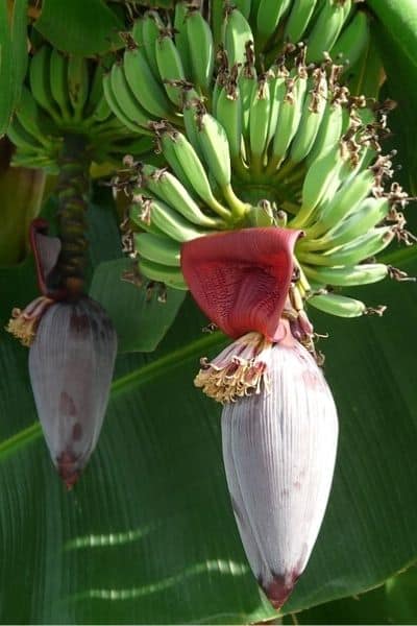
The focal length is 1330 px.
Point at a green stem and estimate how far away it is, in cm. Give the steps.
Location: (73, 209)
Edges: (67, 284), (74, 135)
Apparent size = √((74 − 67)² + (284 − 135)²) = 149 px
Real size ≈ 22.2 cm
Distance = focal length × real size / apparent size = 1330 × 22.2 / 149 = 198.2 cm
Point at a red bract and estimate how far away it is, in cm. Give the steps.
Location: (241, 278)
Edges: (181, 255), (287, 294)
Apparent size = √((287 − 181)² + (294 − 255)²) = 113 px
Real size ≈ 13.2 cm
Distance = focal length × real size / apparent size = 1330 × 13.2 / 113 = 155.4 cm
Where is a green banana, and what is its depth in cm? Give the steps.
Location: (288, 118)
Edges: (272, 173), (301, 68)
Apparent size = √((301 − 272)² + (173 − 68)²) = 109 px
Real size ≈ 13.7 cm
Distance = focal length × real size / apparent size = 1330 × 13.7 / 109 = 167.2 cm
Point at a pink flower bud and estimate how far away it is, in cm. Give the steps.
Location: (280, 464)
Edges: (274, 606), (289, 335)
Apparent size = √((289 − 274)² + (606 − 335)²) = 271 px
Real size ≈ 30.5 cm
Distance = focal length × real size / apparent size = 1330 × 30.5 / 271 = 149.7 cm
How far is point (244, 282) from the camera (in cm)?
156.9
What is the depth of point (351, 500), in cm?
214.2
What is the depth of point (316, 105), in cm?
165.8
